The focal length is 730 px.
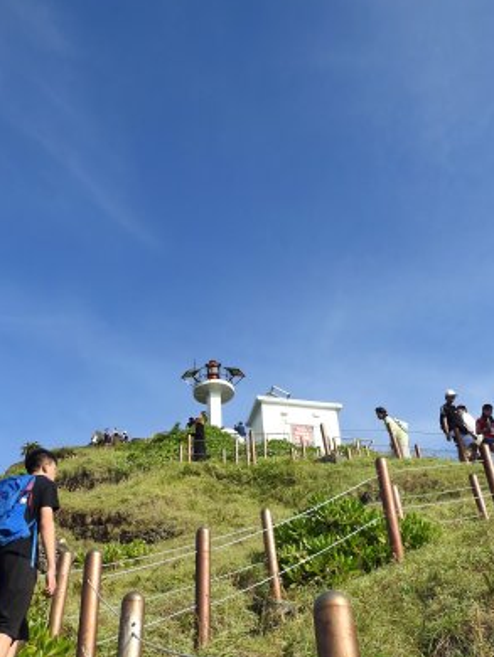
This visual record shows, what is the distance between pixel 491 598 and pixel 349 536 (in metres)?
3.73

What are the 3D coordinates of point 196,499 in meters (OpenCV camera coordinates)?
(-1.25, 4.28, 18.40)

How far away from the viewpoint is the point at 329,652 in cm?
224

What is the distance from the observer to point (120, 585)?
11.3 m

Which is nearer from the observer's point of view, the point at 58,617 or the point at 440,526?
the point at 58,617

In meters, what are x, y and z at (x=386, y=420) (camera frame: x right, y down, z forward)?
(3.83, 2.54, 20.07)

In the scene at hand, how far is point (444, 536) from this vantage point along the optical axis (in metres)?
8.91

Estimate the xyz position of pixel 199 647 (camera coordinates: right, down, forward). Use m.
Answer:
(-0.41, 2.80, 6.52)

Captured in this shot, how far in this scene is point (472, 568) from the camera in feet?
20.3

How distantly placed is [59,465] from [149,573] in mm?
14845

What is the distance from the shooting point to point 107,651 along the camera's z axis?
6.54 meters

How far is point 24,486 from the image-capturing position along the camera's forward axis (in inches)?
206

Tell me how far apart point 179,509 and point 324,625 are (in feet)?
50.9

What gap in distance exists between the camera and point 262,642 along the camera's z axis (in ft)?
20.6

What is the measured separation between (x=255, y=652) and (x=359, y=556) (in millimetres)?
3091

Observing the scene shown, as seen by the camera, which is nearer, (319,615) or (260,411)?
(319,615)

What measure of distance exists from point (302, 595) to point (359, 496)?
8.29 metres

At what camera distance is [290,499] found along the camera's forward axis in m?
17.9

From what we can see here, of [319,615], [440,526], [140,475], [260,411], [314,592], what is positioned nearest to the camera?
[319,615]

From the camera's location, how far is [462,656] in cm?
412

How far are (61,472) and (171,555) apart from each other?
493 inches

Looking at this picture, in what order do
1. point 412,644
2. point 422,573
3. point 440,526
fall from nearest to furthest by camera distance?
point 412,644 < point 422,573 < point 440,526

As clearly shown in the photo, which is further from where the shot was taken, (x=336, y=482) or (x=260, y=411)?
(x=260, y=411)
